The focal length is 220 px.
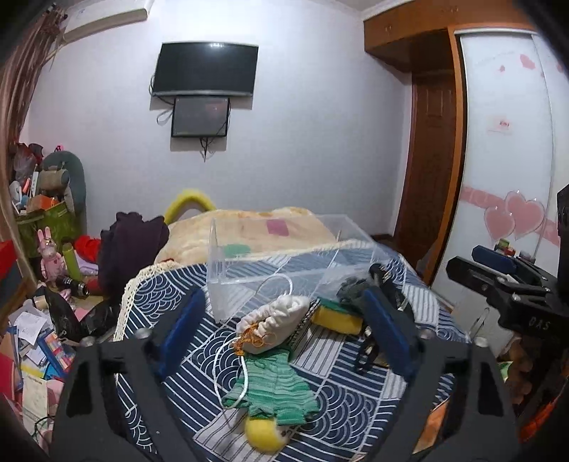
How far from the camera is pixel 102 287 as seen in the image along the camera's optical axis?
53.6 centimetres

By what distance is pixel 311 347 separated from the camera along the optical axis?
0.793ft

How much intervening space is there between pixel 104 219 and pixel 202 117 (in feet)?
3.498

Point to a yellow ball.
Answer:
(263, 437)

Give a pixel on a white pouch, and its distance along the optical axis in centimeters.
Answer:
(274, 320), 20.1 centimeters

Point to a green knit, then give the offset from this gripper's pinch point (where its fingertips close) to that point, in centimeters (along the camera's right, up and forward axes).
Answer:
(277, 387), offset (-0.6, -10.6, 2.7)

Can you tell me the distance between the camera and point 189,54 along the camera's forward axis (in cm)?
103.2

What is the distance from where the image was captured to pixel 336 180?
1909 millimetres

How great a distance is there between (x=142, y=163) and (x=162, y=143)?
0.200 metres

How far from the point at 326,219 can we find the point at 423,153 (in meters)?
2.113

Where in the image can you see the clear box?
(285, 259)

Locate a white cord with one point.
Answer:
[231, 373]

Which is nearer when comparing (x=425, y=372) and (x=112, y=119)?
(x=425, y=372)

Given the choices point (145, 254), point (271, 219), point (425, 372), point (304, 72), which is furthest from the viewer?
point (304, 72)

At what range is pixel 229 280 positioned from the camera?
23.5cm

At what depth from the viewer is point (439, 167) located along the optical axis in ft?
5.447

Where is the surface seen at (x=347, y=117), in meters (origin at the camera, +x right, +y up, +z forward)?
(0.558, 1.007, 1.713)

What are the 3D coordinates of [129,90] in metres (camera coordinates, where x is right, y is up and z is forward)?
(-1.089, 0.983, 1.005)

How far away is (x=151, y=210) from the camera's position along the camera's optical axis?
1.404m

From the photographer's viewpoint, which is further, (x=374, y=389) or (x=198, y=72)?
(x=198, y=72)

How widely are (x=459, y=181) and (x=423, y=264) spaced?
0.867 metres

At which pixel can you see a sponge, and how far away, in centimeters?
(338, 316), 24.6 centimeters

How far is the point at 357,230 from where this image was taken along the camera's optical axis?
14.79 inches
